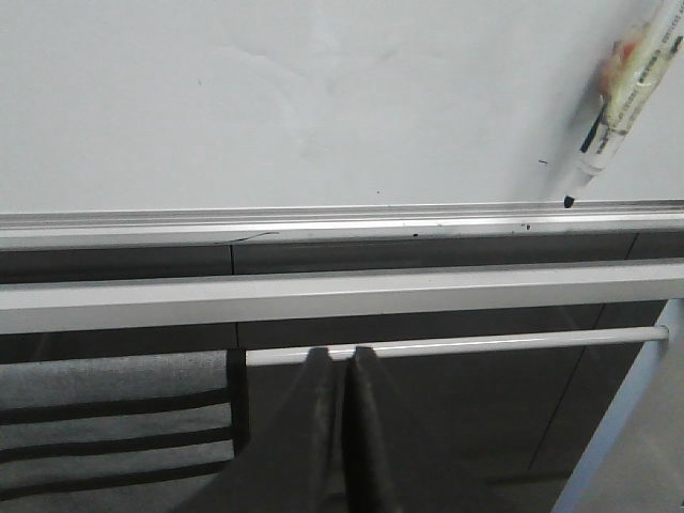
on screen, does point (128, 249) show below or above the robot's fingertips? Above.
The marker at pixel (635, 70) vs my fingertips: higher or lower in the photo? Higher.
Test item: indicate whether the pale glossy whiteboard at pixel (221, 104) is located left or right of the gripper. Left.
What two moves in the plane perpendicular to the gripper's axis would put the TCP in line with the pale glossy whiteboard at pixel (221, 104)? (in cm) Left 5.1 cm, up 4.4 cm.
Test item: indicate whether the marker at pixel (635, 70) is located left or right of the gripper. Right.
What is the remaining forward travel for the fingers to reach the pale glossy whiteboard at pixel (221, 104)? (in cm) 14.1 cm.
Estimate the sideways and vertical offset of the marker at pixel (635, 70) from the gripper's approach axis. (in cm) Right 12.8 cm, up 5.8 cm.
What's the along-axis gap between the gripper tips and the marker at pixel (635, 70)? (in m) 0.139 m.
